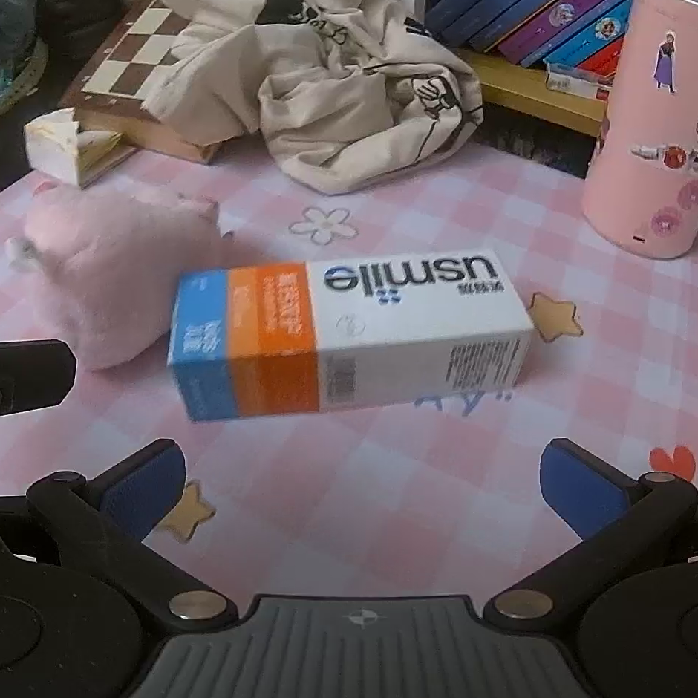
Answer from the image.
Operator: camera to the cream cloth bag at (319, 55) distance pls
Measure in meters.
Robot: 0.347
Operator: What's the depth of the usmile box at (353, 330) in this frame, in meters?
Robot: 0.216
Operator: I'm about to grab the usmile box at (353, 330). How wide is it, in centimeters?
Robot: 6.5
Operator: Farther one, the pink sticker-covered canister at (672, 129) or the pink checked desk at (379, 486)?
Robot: pink sticker-covered canister
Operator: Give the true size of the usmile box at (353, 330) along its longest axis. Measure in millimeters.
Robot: 146
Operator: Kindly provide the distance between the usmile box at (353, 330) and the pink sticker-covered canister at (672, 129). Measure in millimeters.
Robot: 212
